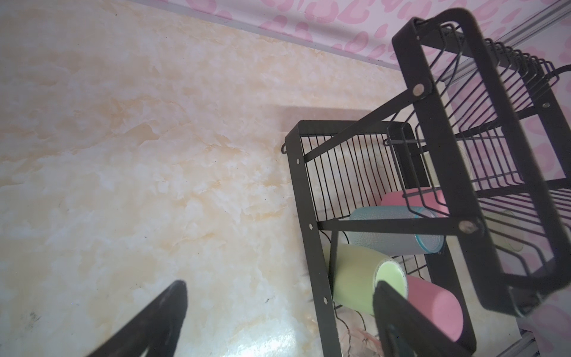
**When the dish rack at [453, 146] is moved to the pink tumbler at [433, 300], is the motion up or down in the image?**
Down.

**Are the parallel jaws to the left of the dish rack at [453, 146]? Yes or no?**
Yes.

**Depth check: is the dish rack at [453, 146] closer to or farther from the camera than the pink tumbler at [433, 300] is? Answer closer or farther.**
Closer.

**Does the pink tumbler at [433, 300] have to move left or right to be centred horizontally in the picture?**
Left.

